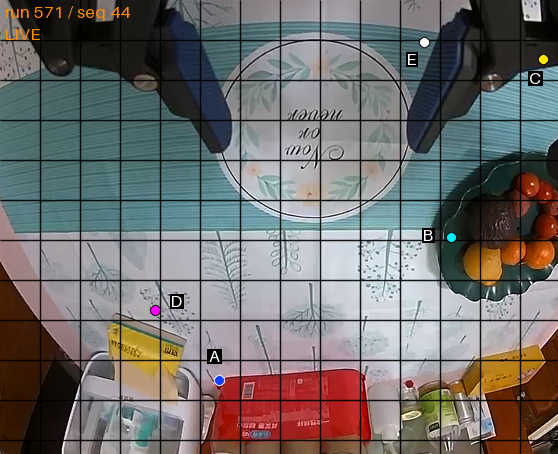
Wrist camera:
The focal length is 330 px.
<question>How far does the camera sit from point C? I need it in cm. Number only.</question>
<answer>6.0</answer>
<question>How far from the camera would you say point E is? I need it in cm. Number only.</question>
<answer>24.5</answer>
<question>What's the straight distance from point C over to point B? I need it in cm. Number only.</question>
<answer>32.8</answer>
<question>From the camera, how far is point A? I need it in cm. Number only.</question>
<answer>61.4</answer>
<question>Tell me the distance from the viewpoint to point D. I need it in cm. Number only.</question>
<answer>48.8</answer>
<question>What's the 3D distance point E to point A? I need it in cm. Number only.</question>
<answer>66.4</answer>
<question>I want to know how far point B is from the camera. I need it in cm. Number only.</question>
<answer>35.3</answer>
